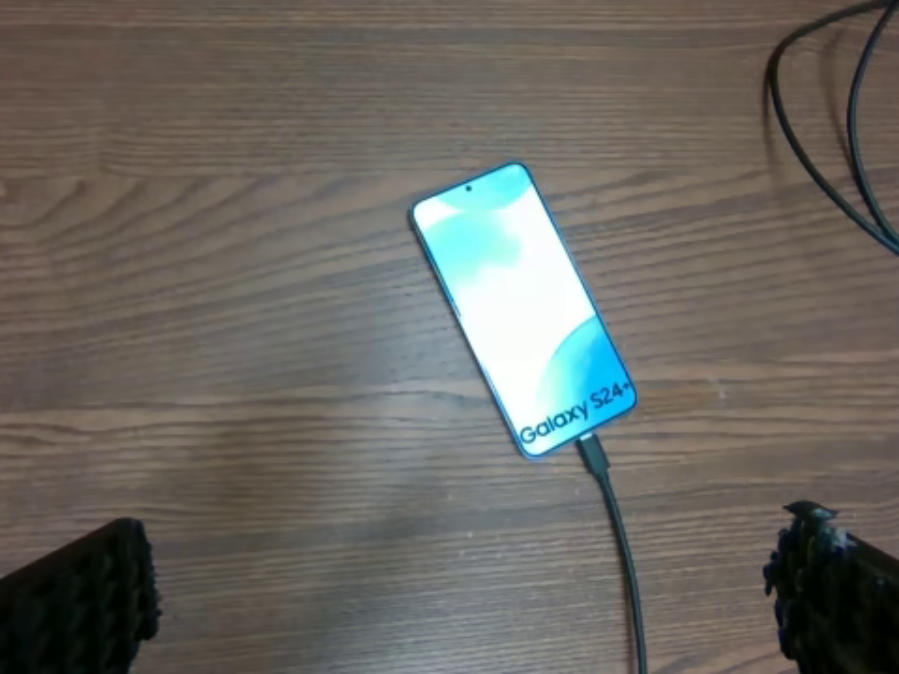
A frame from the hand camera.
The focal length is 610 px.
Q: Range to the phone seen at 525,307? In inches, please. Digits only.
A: 13.5
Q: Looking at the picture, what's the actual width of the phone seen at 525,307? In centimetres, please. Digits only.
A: 7.4
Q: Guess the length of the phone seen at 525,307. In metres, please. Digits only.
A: 0.156
